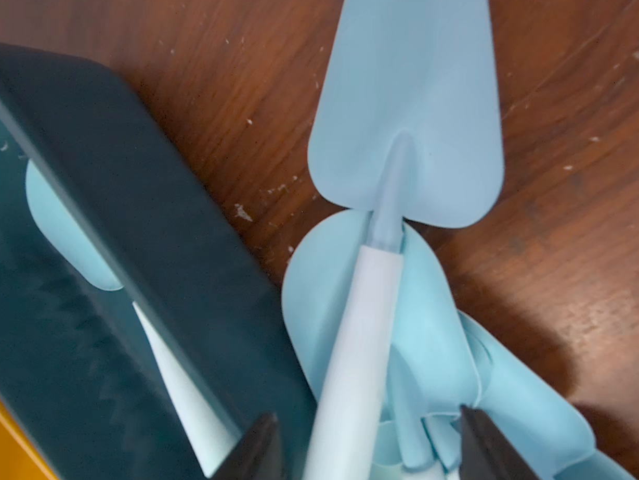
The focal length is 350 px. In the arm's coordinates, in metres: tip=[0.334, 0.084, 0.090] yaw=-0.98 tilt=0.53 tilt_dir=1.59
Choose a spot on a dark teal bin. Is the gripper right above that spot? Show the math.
Dark teal bin: pixel (38, 97)
Spot straight below the gripper: (416, 349)
Gap right in the image ≈ -0.133 m
Gap up in the image ≈ 0.088 m
Image right, in the arm's axes = (cos(yaw), sin(yaw)) = (cos(-0.98), sin(-0.98)) = (0.557, -0.830)
Image up, in the arm's axes = (-sin(yaw), cos(yaw)) = (0.830, 0.557)
Move = gap right × image right + gap up × image up = -0.133 × (0.557, -0.830) + 0.088 × (0.830, 0.557) = (-0.001, 0.159) m
Target = tip + move = (0.334, 0.084) + (-0.001, 0.159) = (0.333, 0.243) m
Length of the move = √((-0.001)² + 0.159²) = 0.159 m
Lined up (within 0.02 m)? 0.159 ≥ 0.02, so no
